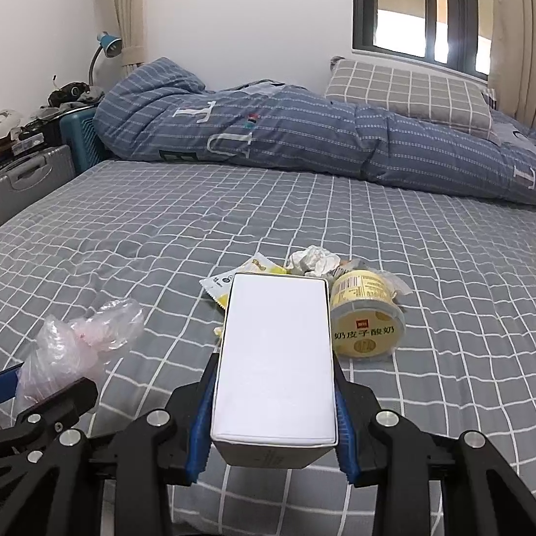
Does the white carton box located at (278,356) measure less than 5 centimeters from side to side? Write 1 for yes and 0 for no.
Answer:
1
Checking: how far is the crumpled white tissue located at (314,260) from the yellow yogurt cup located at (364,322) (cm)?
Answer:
Roughly 14.6 centimeters in a straight line.
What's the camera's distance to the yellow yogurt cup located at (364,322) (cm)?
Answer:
I'd estimate 27.5 centimeters.
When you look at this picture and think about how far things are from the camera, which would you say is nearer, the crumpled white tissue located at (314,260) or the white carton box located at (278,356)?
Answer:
The white carton box is closest.
